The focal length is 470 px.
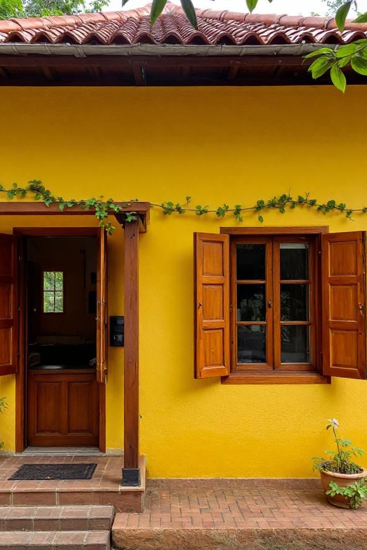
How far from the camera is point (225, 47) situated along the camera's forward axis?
411cm

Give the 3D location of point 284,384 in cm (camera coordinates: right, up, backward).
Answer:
(100, -109, -480)

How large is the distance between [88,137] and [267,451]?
364cm

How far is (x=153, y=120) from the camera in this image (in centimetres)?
480

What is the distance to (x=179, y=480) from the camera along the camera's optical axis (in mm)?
4705

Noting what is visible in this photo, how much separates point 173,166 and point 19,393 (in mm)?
2862

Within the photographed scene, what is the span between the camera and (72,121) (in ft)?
15.6

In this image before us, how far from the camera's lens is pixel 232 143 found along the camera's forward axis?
4.84m

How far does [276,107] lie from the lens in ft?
16.0

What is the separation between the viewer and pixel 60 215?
473cm

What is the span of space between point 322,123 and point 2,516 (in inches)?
185

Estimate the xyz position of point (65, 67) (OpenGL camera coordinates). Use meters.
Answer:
(-1.13, 1.99, -4.42)

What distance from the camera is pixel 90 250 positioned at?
8.75 meters

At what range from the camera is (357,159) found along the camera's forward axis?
489cm

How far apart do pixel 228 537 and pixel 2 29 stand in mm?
5032

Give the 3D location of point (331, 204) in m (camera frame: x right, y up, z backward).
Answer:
(1.49, 0.72, -4.83)

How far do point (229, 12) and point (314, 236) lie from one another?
3.23 meters

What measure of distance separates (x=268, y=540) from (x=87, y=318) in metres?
5.78
